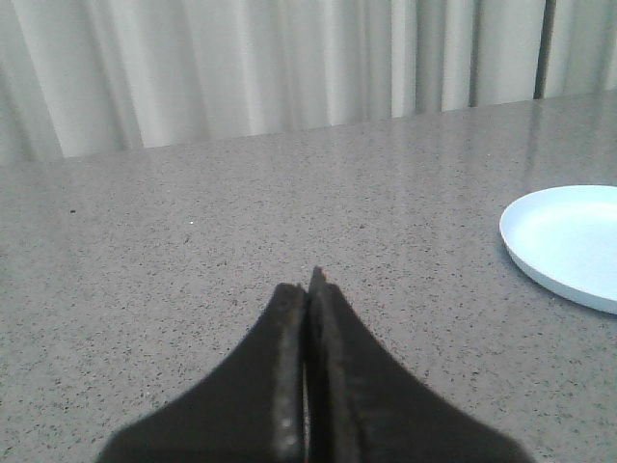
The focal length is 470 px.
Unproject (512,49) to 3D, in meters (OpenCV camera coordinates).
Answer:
(0.328, -0.259, 0.769)

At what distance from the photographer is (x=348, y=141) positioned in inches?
27.87

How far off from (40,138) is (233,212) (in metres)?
0.424

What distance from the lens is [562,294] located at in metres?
0.356

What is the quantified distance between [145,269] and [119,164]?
319 millimetres

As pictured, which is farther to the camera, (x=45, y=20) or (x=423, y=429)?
(x=45, y=20)

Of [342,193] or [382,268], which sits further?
[342,193]

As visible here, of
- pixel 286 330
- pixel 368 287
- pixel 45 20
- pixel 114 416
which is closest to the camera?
pixel 286 330

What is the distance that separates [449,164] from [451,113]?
21.6cm

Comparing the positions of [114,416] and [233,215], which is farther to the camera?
[233,215]

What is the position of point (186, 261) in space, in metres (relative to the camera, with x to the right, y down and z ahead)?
(-0.118, 0.050, 0.455)

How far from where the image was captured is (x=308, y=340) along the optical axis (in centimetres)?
11.1

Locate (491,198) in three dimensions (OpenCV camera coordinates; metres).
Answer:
(0.195, -0.013, 0.508)

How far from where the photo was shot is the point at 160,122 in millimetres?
747

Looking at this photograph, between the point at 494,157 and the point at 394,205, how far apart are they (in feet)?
0.587

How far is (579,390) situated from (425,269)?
14.7cm

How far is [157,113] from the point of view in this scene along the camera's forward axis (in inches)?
29.01

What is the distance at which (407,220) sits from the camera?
483 millimetres

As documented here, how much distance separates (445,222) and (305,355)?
0.389 meters

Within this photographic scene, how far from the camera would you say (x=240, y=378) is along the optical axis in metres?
0.075

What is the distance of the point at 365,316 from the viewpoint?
361mm

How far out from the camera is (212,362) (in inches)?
13.19

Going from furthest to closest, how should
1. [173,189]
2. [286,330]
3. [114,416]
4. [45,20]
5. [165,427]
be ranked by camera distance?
[45,20] → [173,189] → [114,416] → [286,330] → [165,427]
